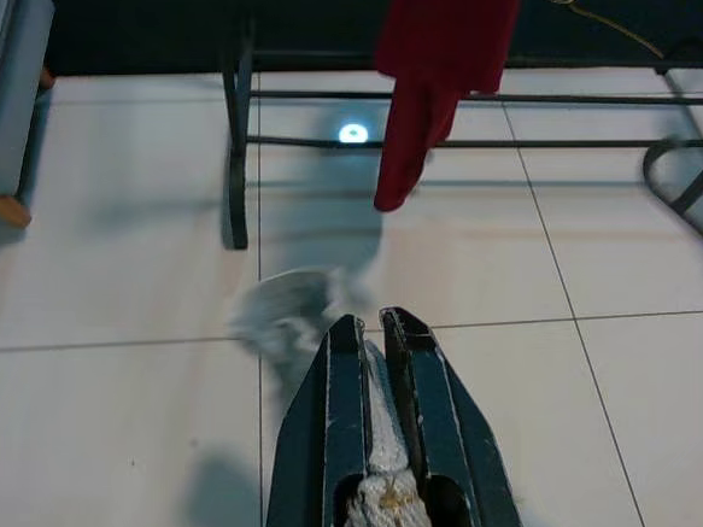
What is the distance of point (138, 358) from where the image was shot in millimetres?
749

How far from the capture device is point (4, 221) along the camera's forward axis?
840mm

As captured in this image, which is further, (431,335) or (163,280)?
(163,280)

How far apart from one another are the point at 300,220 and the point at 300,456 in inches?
32.78

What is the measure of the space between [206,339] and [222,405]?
0.359 feet

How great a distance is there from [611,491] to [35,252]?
99.5cm

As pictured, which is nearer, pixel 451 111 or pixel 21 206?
pixel 451 111

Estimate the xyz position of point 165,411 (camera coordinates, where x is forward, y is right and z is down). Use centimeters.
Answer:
(71.5, -27.5, 21.9)

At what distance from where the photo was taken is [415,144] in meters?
0.621

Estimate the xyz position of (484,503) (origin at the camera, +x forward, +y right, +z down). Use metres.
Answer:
(0.067, 0.018, 0.033)

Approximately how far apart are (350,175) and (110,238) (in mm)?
449

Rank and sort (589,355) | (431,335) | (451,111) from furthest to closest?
(589,355) → (451,111) → (431,335)

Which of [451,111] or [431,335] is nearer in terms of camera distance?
[431,335]

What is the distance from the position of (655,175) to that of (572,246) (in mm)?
297

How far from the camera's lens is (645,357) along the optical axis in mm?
831

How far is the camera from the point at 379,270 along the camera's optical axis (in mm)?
850

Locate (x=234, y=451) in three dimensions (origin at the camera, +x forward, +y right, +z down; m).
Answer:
(0.696, -0.168, 0.270)

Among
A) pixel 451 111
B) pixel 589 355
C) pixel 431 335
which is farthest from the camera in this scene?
pixel 589 355

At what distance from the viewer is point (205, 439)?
701mm

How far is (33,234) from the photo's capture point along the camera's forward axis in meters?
0.830

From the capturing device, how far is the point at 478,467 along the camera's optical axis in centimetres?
7.0

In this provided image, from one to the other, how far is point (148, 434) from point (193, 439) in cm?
6.5

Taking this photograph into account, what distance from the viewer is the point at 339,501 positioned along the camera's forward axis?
6.4 centimetres
